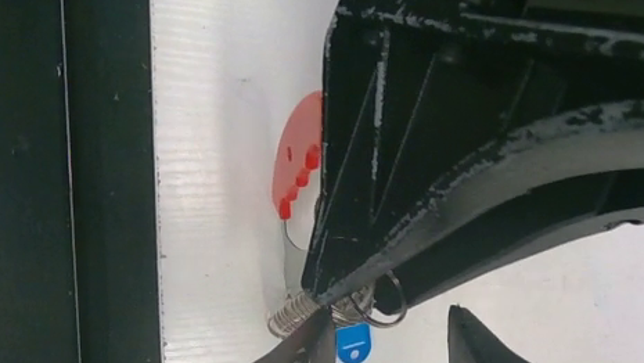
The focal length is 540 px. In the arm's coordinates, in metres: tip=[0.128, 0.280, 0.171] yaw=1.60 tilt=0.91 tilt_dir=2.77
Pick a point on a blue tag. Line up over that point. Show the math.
Blue tag: at (355, 338)
Spot straight below the gripper: (360, 309)
Error right in the image ~ 0.049 m
Error up in the image ~ -0.038 m
Image right, in the arm's axes = (cos(yaw), sin(yaw)) = (cos(1.60), sin(1.60)) = (-0.029, 1.000)
Image up, in the arm's axes = (-sin(yaw), cos(yaw)) = (-1.000, -0.029)
Move = error right * image right + error up * image up = 0.049 * (-0.029, 1.000) + (-0.038) * (-1.000, -0.029) = (0.037, 0.050) m
New position = tip + move = (0.128, 0.280) + (0.037, 0.050) = (0.165, 0.330) m
Length of the move = sqrt(0.037**2 + 0.050**2) = 0.062 m
Lined up to begin with (within 0.02 m)? 0.062 >= 0.02, so no
